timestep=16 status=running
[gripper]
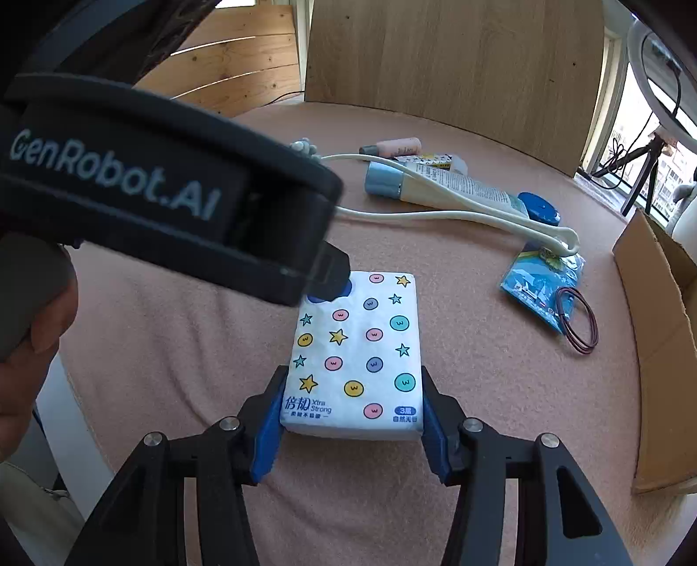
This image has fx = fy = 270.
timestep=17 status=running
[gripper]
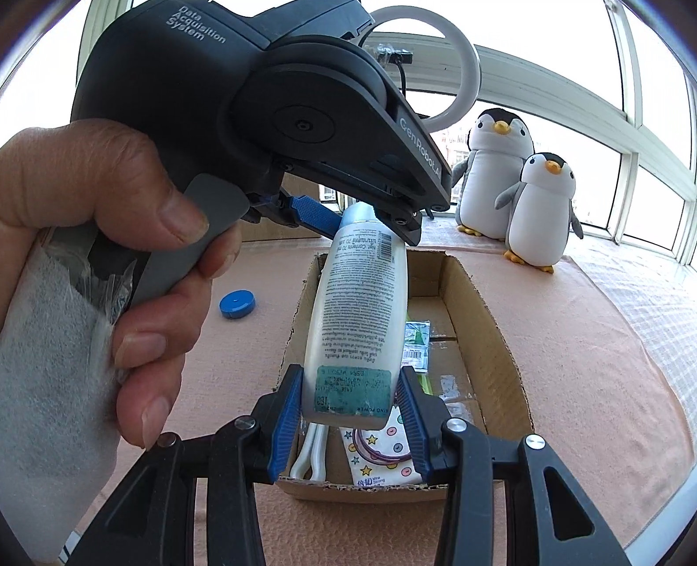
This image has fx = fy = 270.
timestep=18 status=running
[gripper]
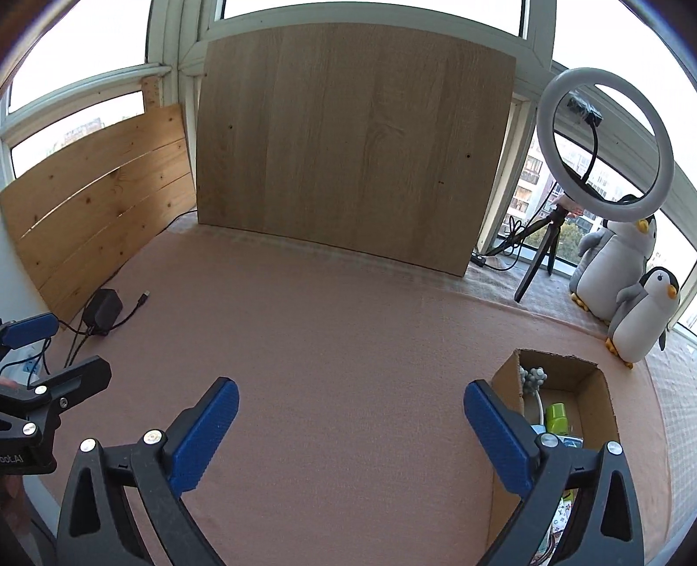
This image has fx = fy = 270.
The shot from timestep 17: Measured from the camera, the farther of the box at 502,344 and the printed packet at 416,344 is the printed packet.
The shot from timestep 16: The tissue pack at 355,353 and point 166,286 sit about 0.149m from each other.
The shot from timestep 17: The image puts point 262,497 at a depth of 0.149m.
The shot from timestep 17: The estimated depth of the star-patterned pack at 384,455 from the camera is 0.147m.
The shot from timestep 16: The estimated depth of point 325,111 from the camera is 0.427m.
